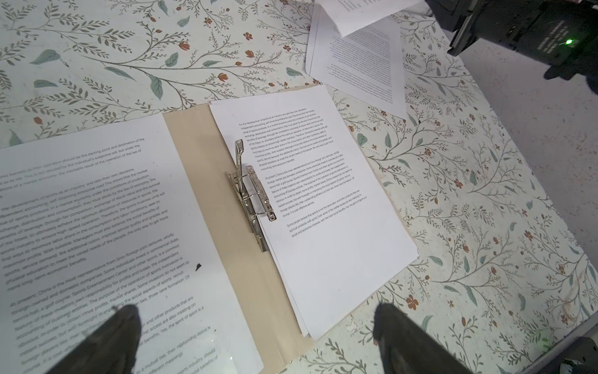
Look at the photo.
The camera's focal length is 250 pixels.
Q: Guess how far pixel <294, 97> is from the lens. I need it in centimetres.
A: 40.9
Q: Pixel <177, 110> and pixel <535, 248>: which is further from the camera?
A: pixel <535, 248>
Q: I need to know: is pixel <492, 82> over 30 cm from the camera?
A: yep
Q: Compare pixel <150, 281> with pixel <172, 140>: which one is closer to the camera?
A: pixel <150, 281>
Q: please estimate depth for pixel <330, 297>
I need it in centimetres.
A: 31.2
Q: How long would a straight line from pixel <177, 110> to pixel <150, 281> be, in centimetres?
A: 20.2
